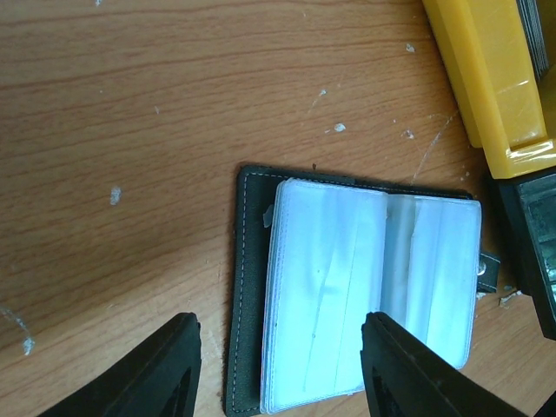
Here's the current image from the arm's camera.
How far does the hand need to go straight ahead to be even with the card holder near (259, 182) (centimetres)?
Roughly 6.1 centimetres.
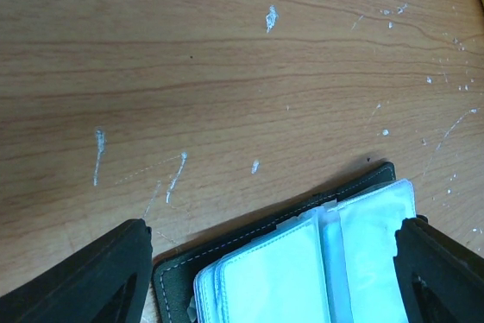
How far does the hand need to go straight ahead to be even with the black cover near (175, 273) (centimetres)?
Roughly 2.0 centimetres.
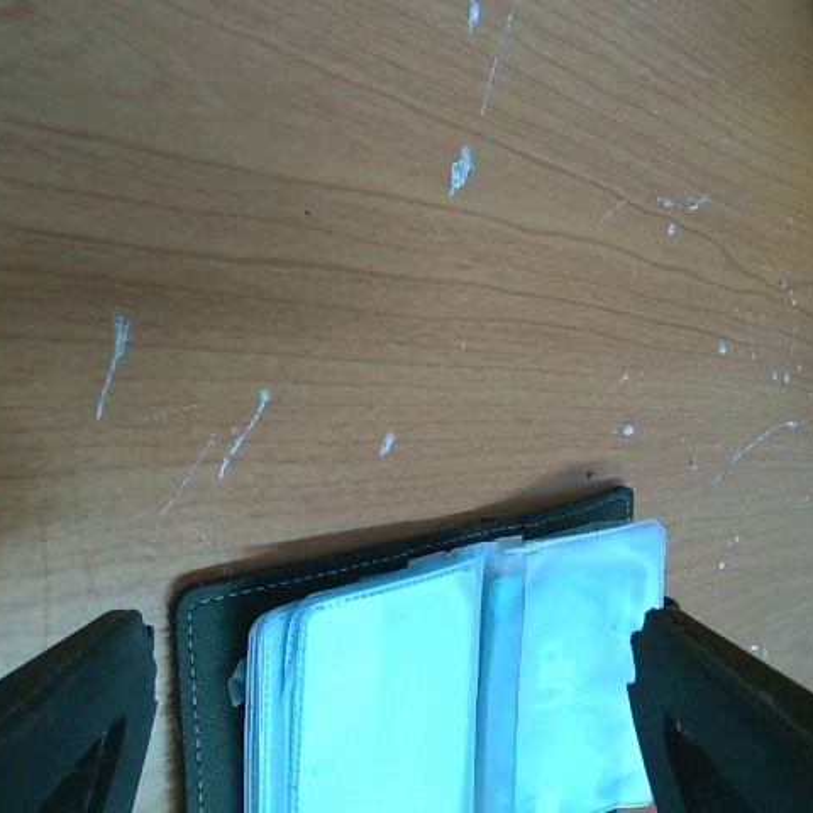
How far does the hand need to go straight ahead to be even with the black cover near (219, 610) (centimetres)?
Roughly 3.3 centimetres.
